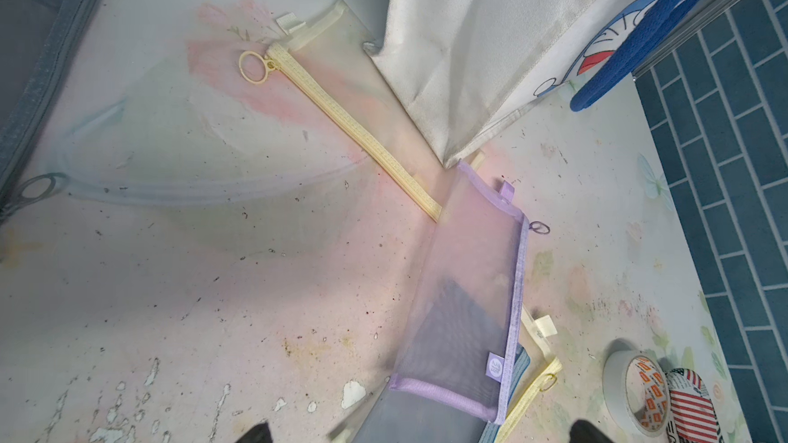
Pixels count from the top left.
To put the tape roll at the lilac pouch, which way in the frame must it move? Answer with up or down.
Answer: up
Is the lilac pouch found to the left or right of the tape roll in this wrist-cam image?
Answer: left
